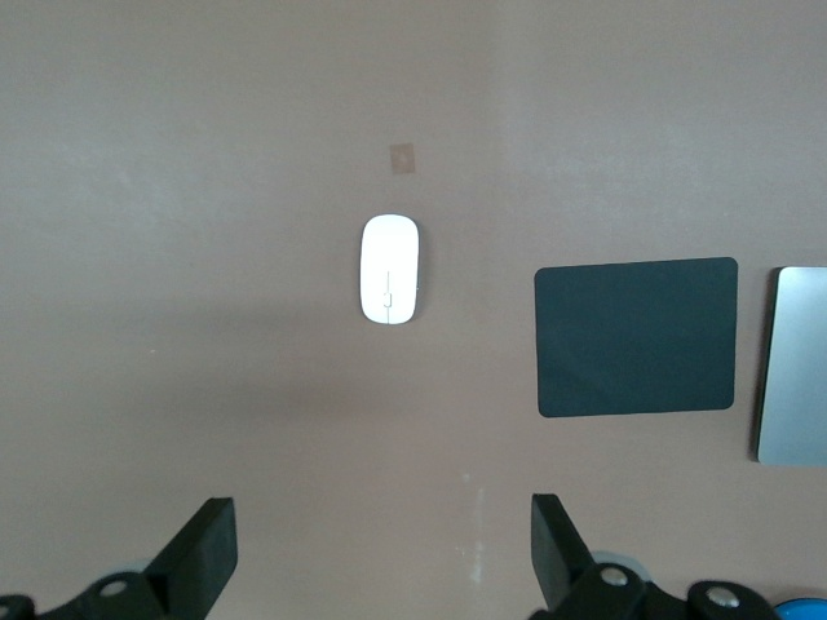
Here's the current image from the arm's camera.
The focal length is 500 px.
- how far forward along the gripper's pointing direction is the white mouse relative to the finger tips
Tell me briefly.
- Approximately 14.3 inches.
